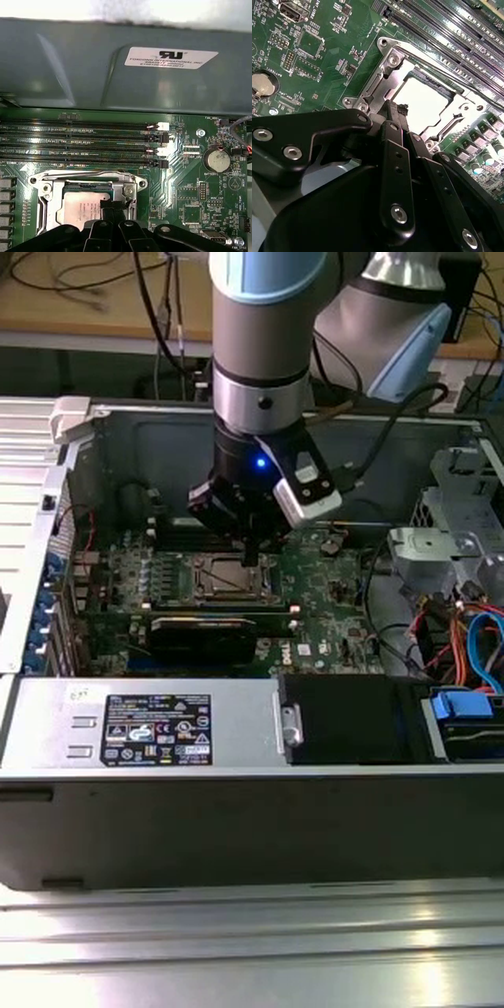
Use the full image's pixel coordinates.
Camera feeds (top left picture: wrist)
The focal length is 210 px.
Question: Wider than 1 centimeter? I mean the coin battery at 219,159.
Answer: yes

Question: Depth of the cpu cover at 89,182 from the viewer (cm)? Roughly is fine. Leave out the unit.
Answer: 17

